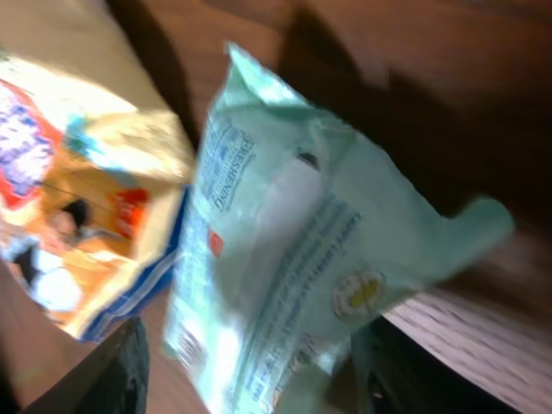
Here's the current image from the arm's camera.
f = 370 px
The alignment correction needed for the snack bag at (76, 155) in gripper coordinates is 5.8 cm left and 3.2 cm up.
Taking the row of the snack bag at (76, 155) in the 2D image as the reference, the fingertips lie below it.
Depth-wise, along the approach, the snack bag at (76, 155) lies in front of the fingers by 5.6 cm.
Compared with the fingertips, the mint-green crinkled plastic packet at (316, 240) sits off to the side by 1.7 cm right.
